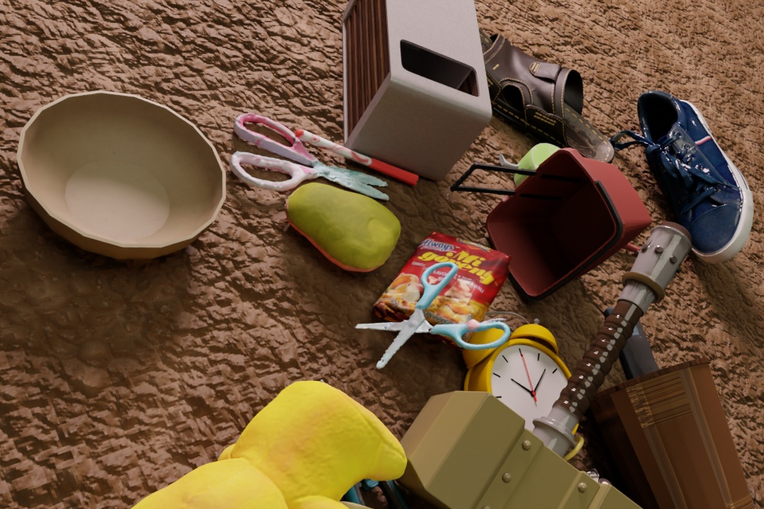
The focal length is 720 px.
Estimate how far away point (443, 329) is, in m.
0.62
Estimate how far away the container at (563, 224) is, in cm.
76.1
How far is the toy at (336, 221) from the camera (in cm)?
68.0
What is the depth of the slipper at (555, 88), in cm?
95.0
